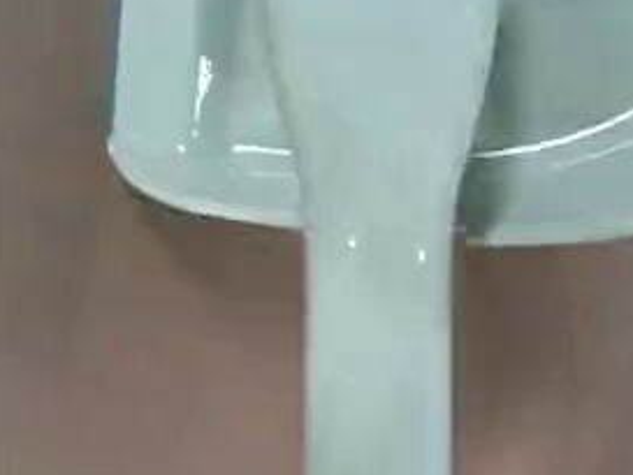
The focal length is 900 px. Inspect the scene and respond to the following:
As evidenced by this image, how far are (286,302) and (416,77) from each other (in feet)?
0.320

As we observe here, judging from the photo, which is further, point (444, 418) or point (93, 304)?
point (93, 304)

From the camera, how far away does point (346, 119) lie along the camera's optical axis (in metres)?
0.136

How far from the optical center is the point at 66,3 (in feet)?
0.688

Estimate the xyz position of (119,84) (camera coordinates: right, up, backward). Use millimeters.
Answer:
(-41, 31, -202)

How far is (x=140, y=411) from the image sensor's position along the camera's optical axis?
0.228 metres

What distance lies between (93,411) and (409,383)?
0.120 metres

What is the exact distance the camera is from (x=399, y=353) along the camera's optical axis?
0.132 meters

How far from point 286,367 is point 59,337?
2.15 inches

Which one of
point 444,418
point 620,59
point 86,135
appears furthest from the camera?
point 86,135

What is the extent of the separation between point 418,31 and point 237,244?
3.79 inches

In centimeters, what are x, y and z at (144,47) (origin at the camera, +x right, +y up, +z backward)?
(-3.5, 3.9, -20.1)

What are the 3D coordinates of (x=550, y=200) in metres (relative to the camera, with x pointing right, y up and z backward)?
(0.050, 0.008, -0.189)

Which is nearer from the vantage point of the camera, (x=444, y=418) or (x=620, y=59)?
(x=444, y=418)

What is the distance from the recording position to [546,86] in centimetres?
18.9

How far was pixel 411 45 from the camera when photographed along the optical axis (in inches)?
5.30

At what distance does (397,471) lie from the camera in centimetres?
13.0

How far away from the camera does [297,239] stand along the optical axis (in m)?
0.218

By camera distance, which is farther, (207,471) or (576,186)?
(207,471)

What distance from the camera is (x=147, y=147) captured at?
0.203 metres

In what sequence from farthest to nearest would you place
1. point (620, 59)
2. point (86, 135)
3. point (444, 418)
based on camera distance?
point (86, 135) > point (620, 59) > point (444, 418)

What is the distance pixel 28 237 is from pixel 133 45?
0.173ft

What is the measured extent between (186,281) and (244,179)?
0.035 metres
